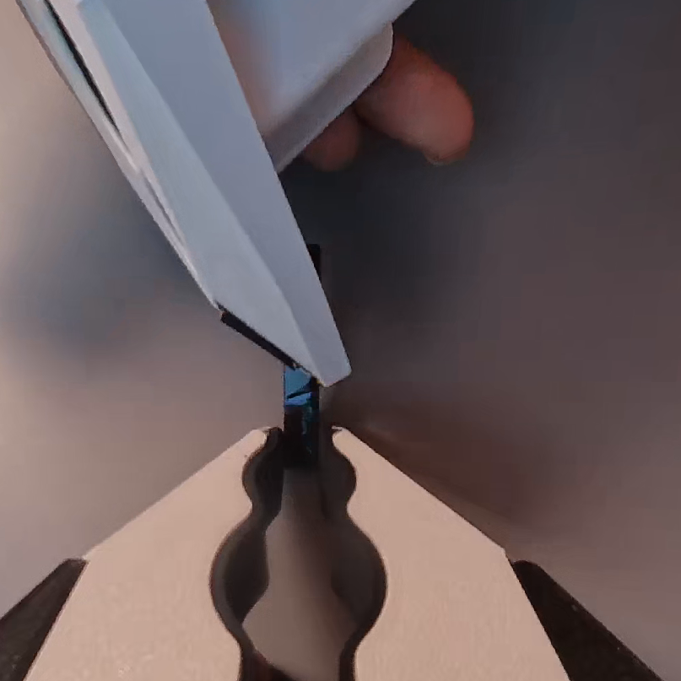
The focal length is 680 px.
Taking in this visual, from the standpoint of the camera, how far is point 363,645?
76mm

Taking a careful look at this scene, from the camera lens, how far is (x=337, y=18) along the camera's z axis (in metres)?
0.12

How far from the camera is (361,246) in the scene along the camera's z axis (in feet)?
0.58

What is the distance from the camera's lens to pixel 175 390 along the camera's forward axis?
0.16m

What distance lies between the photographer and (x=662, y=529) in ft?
0.48

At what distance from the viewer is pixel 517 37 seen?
0.20 meters

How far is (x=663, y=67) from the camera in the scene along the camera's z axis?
0.639 ft

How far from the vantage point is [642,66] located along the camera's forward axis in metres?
0.20

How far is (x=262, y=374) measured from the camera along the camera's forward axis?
0.535 ft
